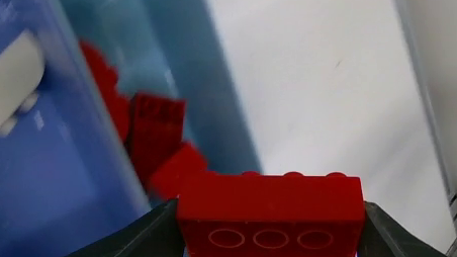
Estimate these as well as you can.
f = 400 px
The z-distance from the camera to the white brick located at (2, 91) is 18 cm.
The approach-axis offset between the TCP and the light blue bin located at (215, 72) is 10 cm.
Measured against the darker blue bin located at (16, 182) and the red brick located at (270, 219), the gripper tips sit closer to the red brick.
